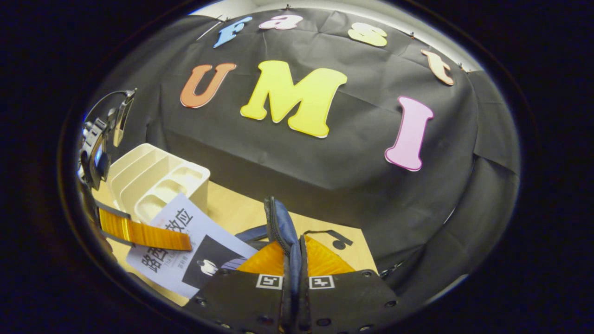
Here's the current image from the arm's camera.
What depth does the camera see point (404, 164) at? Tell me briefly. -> In camera coordinates, point (404, 164) has a depth of 40.9 cm.
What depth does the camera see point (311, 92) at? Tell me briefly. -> In camera coordinates, point (311, 92) has a depth of 45.5 cm.
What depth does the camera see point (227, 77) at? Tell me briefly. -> In camera coordinates, point (227, 77) has a depth of 47.4 cm.
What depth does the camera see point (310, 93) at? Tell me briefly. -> In camera coordinates, point (310, 93) has a depth of 45.7 cm.
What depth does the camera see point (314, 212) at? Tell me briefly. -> In camera coordinates, point (314, 212) has a depth of 59.6 cm.
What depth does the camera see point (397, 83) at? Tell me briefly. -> In camera coordinates, point (397, 83) has a depth of 37.0 cm.
